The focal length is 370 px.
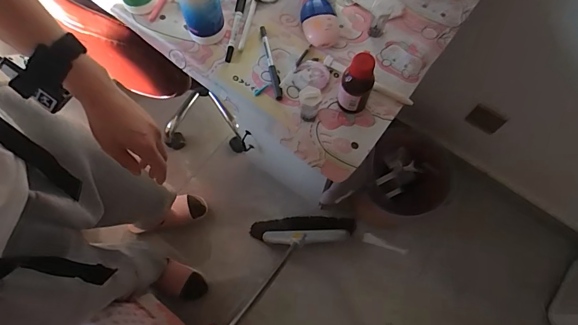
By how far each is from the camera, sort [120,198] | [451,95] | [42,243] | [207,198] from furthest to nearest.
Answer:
[207,198] → [451,95] → [120,198] → [42,243]

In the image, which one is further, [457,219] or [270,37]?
[457,219]

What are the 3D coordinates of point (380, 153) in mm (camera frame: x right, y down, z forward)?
(269, -27, 1089)

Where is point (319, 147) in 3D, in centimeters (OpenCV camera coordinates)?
(4.4, -2.2, 54.0)

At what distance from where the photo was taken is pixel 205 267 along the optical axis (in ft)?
3.974

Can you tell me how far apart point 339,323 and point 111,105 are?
0.999 meters

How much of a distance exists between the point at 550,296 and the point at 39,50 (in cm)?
143.1

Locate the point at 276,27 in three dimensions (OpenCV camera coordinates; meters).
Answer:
(-0.021, -0.220, 0.604)

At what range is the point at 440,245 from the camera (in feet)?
3.981

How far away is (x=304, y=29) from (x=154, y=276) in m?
0.785

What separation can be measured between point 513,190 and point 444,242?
0.280 metres

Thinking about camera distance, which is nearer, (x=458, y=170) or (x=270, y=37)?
(x=270, y=37)

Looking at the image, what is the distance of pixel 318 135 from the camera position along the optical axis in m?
0.545

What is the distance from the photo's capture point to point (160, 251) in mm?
1208

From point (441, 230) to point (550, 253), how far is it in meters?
0.338

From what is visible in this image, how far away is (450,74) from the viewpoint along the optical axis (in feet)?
3.590

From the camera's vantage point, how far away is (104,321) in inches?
28.25

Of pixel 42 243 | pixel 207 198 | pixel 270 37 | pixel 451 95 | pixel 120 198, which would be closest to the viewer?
pixel 42 243

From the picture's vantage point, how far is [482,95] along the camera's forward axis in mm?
1105

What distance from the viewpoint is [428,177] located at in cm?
109.4

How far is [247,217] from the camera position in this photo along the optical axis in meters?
1.255

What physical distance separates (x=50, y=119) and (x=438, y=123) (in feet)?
3.527

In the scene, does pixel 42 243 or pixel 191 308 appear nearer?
pixel 42 243
